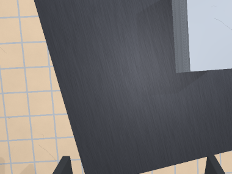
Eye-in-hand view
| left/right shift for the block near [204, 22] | 58 mm to the right |
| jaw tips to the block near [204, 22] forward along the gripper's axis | 77 mm |
